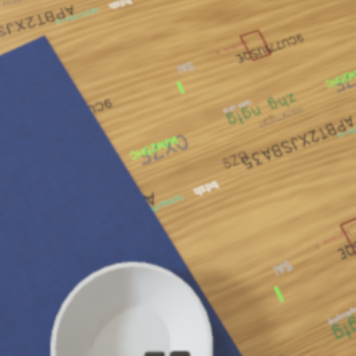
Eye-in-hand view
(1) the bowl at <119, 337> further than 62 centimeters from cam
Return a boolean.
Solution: false
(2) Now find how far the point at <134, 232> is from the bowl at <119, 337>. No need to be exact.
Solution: approx. 8 centimeters
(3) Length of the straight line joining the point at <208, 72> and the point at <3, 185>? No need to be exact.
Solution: approx. 21 centimeters
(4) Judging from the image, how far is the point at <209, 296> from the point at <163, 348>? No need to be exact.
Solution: approx. 5 centimeters
